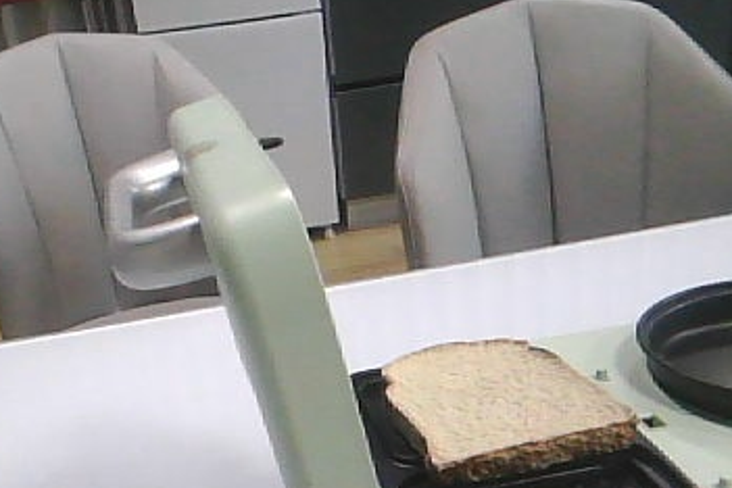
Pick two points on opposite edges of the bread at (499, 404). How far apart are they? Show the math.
Physical size ≈ 10.5 cm
Edges: (400, 424), (597, 386)
Apparent size = √((597 − 400)² + (424 − 386)²) = 201 px
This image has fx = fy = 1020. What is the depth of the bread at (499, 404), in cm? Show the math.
Depth = focal length × physical size ÷ apparent size = 1020 × 10.5 ÷ 201 = 53.3 cm
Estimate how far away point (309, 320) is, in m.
0.336
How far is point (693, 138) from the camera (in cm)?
133.7
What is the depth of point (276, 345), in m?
0.337
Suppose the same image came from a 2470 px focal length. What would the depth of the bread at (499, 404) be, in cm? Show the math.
Depth = focal length × physical size ÷ apparent size = 2470 × 10.5 ÷ 201 = 129.0 cm
